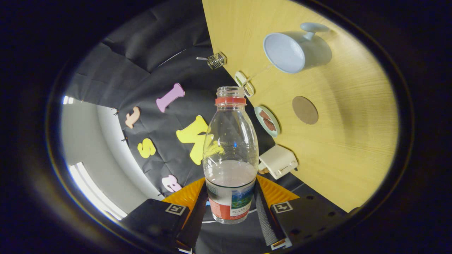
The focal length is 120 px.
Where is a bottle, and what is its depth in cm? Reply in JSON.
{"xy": [231, 148], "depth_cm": 9.8}
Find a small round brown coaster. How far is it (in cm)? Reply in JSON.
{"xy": [305, 109], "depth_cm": 26.5}
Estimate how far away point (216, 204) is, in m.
0.107
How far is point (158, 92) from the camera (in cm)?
83.1
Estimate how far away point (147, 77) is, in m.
0.791
